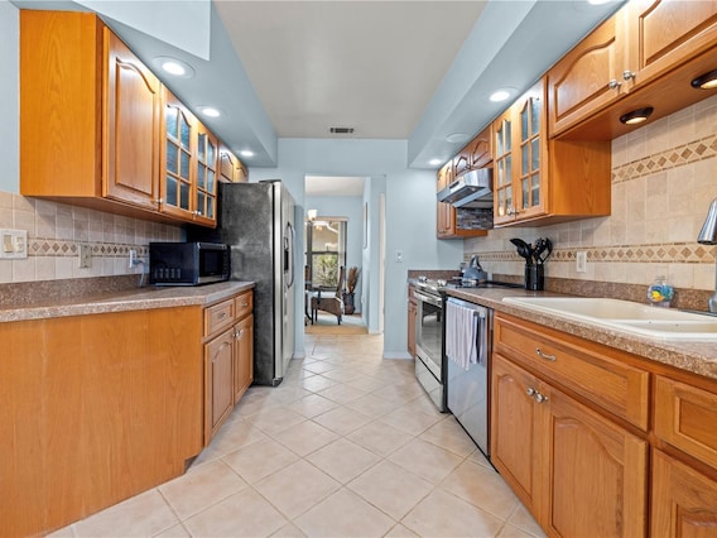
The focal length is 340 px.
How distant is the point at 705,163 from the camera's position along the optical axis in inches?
53.2

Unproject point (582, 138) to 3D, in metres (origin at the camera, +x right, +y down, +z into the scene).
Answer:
(1.15, -0.68, 1.80)

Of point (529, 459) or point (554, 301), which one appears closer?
point (529, 459)

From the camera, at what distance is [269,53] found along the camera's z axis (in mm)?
2211

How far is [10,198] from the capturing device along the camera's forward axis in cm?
132

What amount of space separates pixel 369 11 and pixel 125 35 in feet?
4.03

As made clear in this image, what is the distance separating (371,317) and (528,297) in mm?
3379

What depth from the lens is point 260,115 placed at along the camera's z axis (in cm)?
289

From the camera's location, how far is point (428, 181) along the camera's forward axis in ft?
12.6

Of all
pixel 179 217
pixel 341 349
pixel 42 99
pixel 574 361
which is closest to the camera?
pixel 574 361

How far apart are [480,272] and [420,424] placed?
134 centimetres

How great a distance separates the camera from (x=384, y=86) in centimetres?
266

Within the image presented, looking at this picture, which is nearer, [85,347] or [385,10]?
[85,347]

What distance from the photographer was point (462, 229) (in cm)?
325

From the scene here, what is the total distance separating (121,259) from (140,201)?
20.7 inches

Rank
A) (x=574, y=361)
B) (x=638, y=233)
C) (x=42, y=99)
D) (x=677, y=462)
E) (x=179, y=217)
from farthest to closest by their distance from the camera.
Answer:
1. (x=179, y=217)
2. (x=638, y=233)
3. (x=42, y=99)
4. (x=574, y=361)
5. (x=677, y=462)

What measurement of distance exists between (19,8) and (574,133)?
8.28 ft

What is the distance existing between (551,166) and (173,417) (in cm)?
230

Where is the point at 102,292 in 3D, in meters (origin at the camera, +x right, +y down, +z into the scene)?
(-1.42, 0.13, 1.81)

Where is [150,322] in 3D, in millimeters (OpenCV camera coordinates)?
(-963, 249, 1523)

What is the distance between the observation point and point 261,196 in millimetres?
2795

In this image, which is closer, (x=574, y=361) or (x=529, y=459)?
(x=574, y=361)

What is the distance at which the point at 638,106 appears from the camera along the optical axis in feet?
4.74
